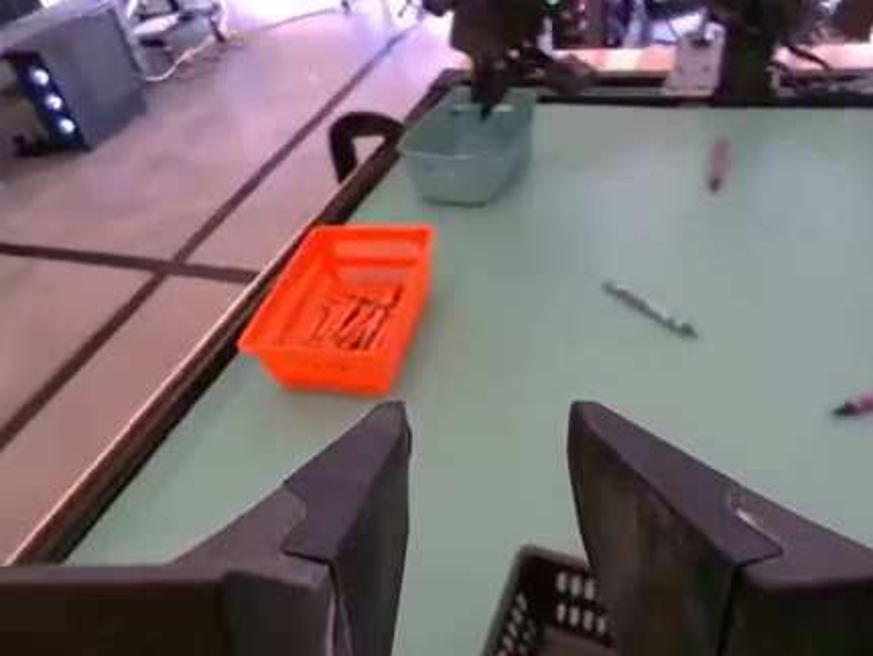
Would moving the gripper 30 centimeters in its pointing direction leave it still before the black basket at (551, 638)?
No
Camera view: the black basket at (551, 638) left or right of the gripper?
Going by the photo, right.
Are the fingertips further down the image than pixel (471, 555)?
No.
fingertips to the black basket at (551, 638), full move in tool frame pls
The gripper should go 5.3 centimeters right, 21.3 centimeters down and 16.5 centimeters forward.
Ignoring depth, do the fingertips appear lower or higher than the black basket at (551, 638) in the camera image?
The fingertips are higher in the camera image.
